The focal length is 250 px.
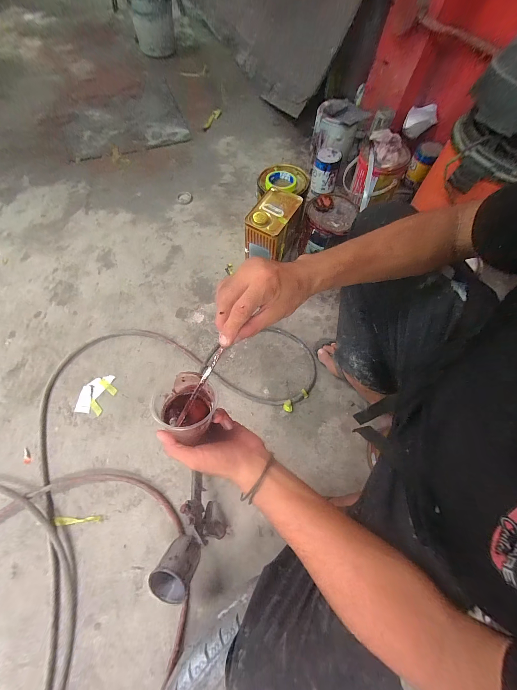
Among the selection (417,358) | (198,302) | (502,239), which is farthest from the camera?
(198,302)

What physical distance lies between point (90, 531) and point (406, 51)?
1.963 meters

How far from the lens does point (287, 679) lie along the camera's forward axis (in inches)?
8.69

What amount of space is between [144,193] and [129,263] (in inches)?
16.68

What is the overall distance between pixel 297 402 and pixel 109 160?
1.350 m

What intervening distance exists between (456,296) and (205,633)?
2.393ft

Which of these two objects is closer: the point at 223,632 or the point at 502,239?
the point at 502,239

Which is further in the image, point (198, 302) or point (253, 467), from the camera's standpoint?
point (198, 302)

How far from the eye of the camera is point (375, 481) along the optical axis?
368 millimetres

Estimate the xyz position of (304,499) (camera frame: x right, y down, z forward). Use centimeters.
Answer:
(5.4, 18.0, 29.4)

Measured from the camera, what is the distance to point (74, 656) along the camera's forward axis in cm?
52.4

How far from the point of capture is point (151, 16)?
136.3 centimetres

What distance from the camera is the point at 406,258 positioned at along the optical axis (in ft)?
1.132

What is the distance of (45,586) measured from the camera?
565mm

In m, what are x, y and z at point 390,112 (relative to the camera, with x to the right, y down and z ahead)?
(0.566, -0.999, 1.088)

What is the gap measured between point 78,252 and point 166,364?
1.865ft

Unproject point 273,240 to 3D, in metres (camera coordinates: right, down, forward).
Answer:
(0.040, -0.278, 0.673)

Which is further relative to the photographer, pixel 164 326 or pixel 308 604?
pixel 164 326

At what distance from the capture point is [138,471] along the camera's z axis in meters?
0.659

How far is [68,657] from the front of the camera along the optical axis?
1.714 ft

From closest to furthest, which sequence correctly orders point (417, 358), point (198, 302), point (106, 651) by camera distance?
1. point (417, 358)
2. point (106, 651)
3. point (198, 302)

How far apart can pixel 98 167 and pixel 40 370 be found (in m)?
0.963

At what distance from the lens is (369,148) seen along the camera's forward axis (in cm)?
86.9
